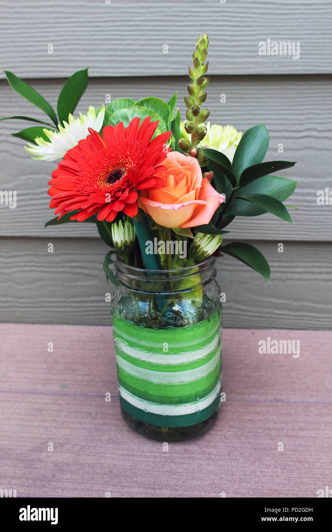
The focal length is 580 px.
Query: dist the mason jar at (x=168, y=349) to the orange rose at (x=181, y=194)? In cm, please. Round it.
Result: 14
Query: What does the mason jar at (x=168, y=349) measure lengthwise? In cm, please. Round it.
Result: 14
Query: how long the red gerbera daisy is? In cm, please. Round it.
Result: 10
